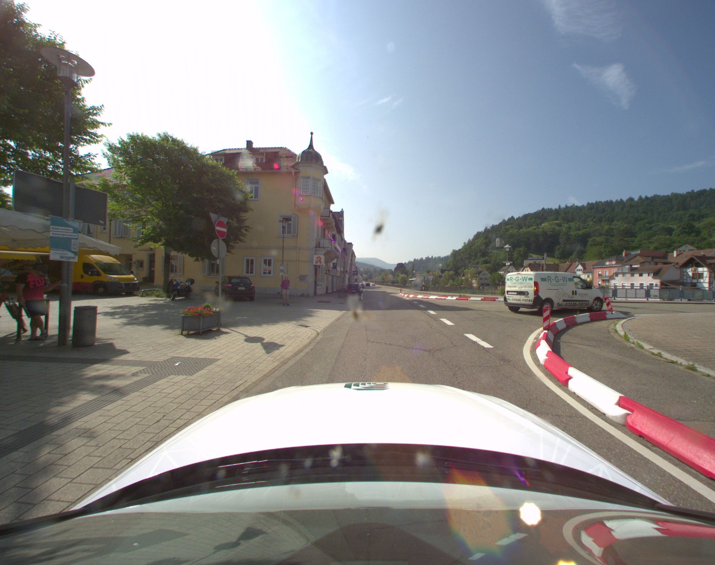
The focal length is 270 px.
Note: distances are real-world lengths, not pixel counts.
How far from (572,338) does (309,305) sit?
12850 mm

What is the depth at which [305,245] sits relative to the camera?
2247 cm

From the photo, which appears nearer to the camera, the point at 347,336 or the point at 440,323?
the point at 347,336

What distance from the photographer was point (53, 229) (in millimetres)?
5335

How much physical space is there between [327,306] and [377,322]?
654 cm

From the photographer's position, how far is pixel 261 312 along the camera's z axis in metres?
12.0

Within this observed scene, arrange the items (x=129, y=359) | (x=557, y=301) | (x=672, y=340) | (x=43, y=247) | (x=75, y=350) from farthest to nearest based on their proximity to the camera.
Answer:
(x=557, y=301), (x=43, y=247), (x=672, y=340), (x=75, y=350), (x=129, y=359)

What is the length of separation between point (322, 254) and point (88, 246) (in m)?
17.2

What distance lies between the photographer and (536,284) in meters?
11.0

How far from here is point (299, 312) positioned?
1261 cm

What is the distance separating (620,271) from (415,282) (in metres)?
66.2

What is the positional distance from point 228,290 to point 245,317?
6.00 m

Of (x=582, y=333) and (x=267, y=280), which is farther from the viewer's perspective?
(x=267, y=280)

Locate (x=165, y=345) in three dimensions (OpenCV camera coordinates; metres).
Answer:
(-4.25, 1.38, 5.76)

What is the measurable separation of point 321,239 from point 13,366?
767 inches

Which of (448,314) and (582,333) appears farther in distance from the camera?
(448,314)

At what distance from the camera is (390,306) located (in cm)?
1583

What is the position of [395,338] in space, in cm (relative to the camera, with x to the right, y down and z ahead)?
(88, 149, 707)

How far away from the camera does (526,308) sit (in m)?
11.4

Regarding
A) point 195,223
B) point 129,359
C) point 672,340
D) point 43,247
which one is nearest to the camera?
point 129,359

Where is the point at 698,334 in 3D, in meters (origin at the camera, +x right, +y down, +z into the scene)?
(8.39, 1.32, 6.68)

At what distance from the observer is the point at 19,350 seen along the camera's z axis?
16.8 feet

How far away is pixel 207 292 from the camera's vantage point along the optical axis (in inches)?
868
